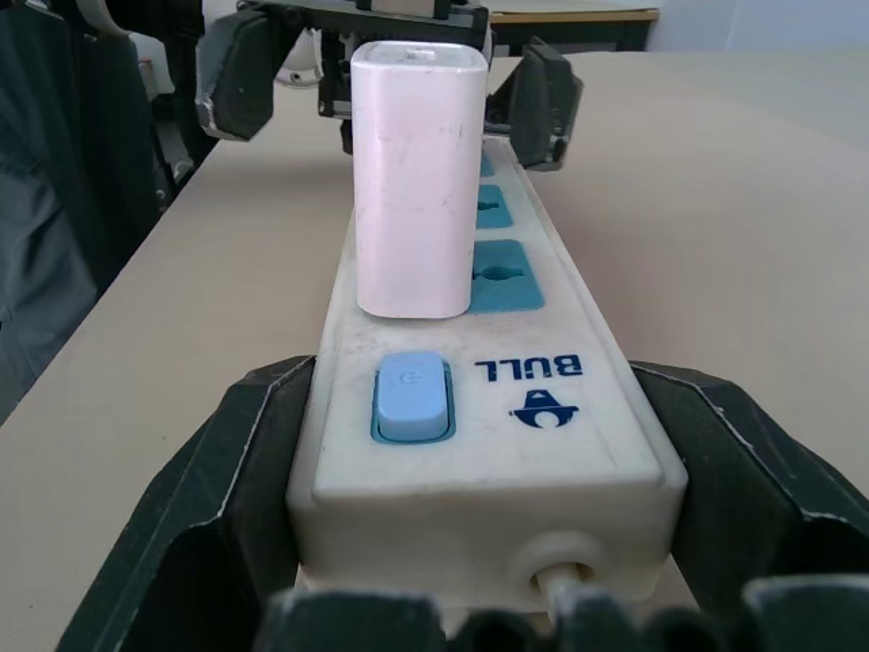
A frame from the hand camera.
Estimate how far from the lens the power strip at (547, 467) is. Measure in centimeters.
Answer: The estimated depth of the power strip at (547, 467) from the camera is 7.3 centimeters.
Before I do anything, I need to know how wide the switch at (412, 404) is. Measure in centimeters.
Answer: The span of the switch at (412, 404) from edge to edge is 1.1 centimeters.
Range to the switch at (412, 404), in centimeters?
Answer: The camera sees the switch at (412, 404) at a depth of 7.9 centimeters.
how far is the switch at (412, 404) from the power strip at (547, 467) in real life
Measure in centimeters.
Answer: Between the power strip at (547, 467) and the switch at (412, 404), the distance is 2.1 centimeters.
